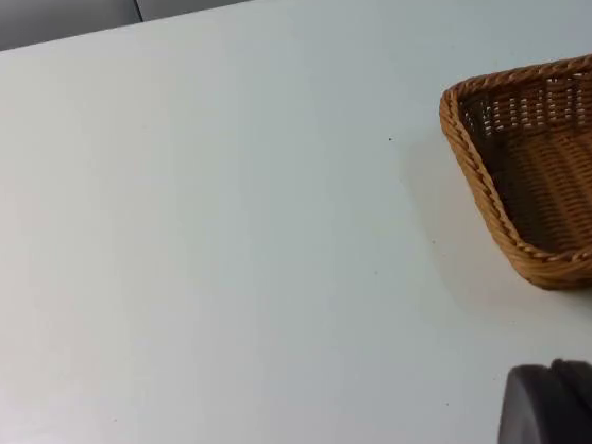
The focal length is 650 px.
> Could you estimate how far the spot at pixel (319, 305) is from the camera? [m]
0.472 meters
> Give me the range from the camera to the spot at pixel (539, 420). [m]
0.106 meters
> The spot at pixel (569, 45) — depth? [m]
0.637 meters
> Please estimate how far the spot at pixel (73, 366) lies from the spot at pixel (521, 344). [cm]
30.8 centimeters
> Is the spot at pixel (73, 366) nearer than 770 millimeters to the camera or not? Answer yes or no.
yes
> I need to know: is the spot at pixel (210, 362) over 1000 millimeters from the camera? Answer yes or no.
no
